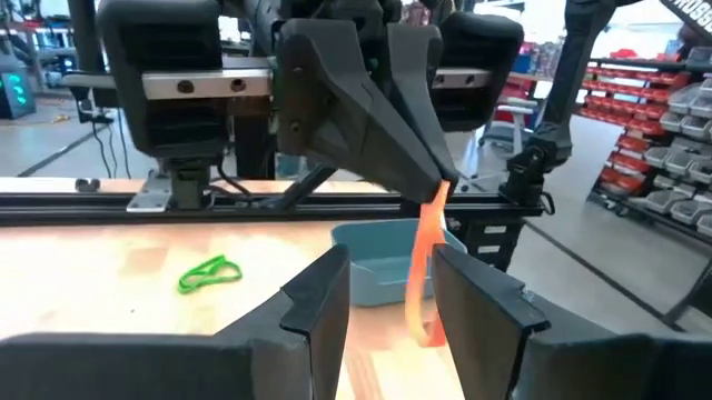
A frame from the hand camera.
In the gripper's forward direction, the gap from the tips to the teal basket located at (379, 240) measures 341 millimetres.
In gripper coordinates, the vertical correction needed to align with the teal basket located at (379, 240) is 156 millimetres down.
